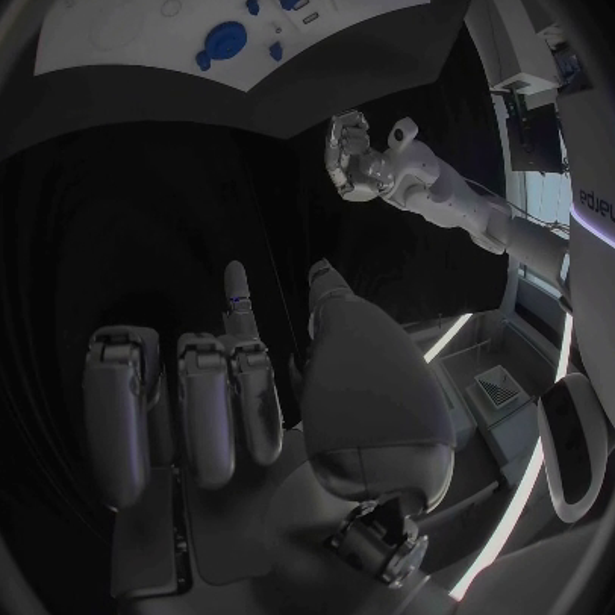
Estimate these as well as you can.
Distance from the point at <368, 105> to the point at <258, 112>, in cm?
45 cm
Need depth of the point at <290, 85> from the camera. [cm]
37 cm
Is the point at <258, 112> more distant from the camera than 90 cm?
nope
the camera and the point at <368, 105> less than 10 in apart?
nope
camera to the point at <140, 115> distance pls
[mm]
218 mm
